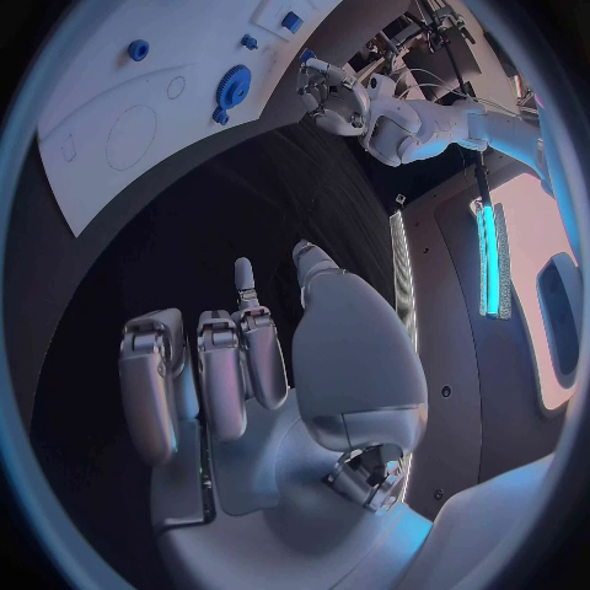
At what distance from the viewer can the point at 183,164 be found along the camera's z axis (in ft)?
0.742

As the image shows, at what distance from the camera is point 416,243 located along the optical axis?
1908 millimetres

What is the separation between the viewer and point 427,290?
58.80 inches

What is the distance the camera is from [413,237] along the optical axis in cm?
200.0

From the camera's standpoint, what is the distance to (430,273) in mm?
1529

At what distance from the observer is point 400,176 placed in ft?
7.223

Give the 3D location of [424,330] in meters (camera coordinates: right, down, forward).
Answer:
(1.374, 0.289, 1.346)

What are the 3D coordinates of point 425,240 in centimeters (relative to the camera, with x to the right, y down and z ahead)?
(185.9, -59.4, 176.9)

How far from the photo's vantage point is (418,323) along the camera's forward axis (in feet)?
4.700

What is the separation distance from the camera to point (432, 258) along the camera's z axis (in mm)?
1579

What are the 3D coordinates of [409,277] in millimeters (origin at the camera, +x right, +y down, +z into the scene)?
(1530, -178, 1784)

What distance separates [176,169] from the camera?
0.216 m
